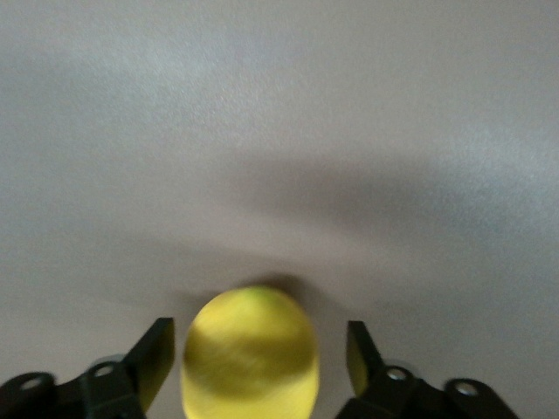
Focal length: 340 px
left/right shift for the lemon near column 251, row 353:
Left: 0.002m.
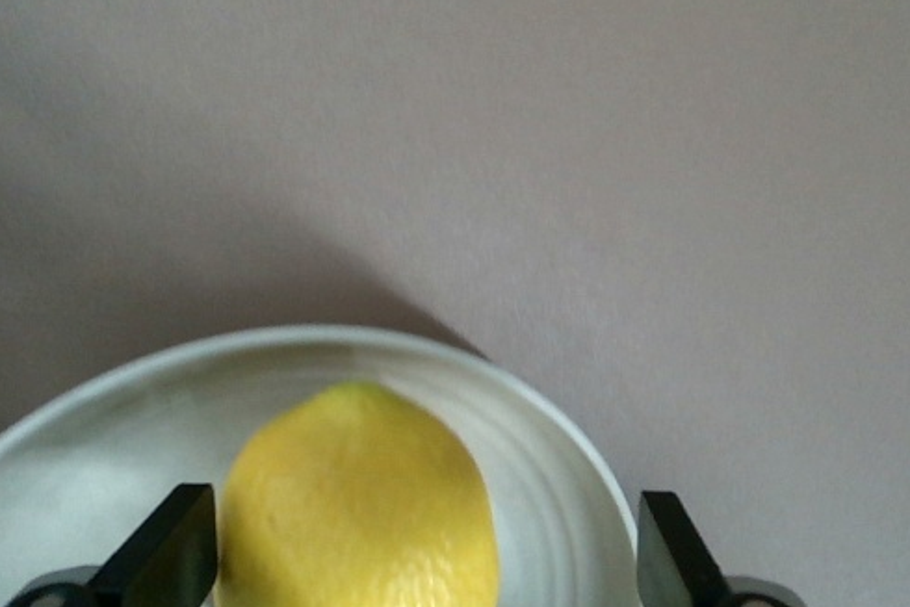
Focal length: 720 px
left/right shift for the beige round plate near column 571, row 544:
Right: 0.038m.
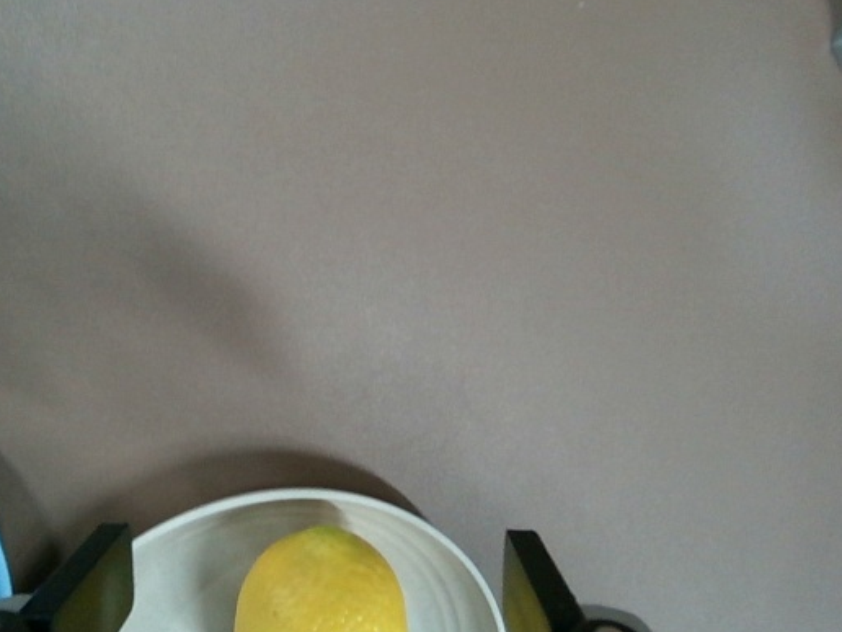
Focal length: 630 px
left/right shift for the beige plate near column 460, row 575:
Right: 0.051m.
